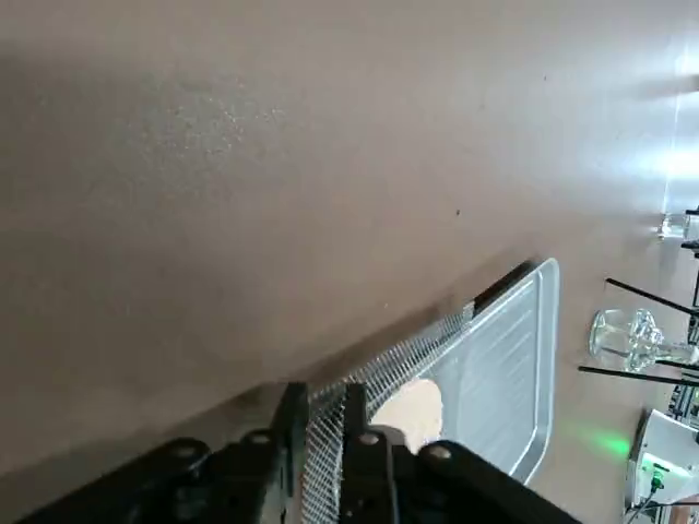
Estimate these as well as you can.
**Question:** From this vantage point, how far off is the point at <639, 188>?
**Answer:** about 572 mm

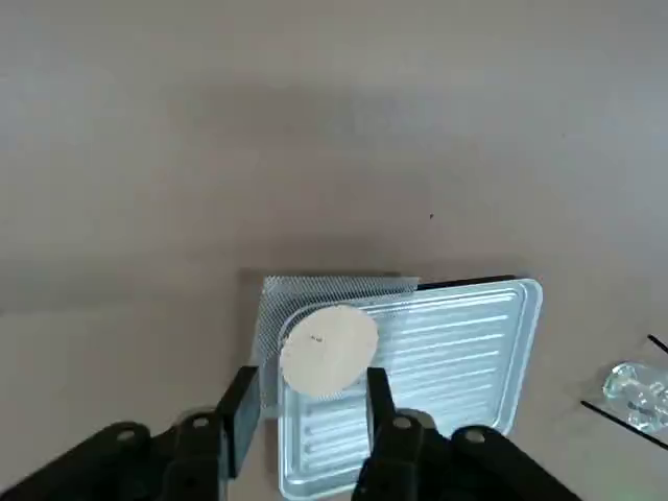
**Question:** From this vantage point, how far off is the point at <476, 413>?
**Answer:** about 425 mm

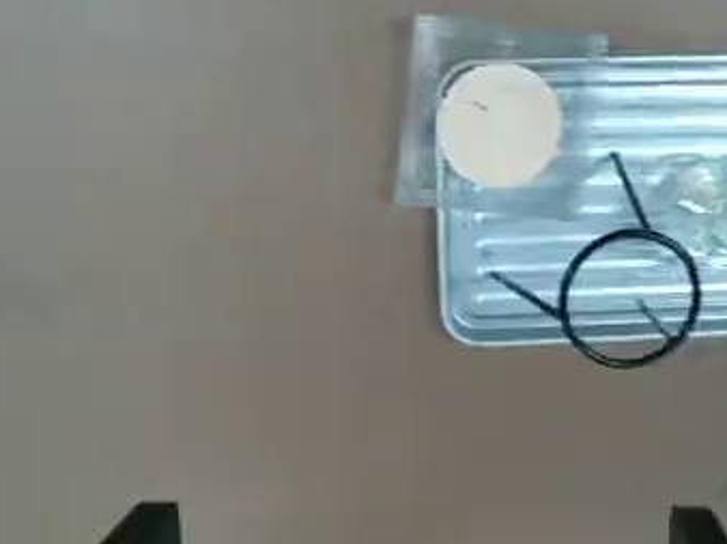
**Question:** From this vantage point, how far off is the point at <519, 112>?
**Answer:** about 541 mm

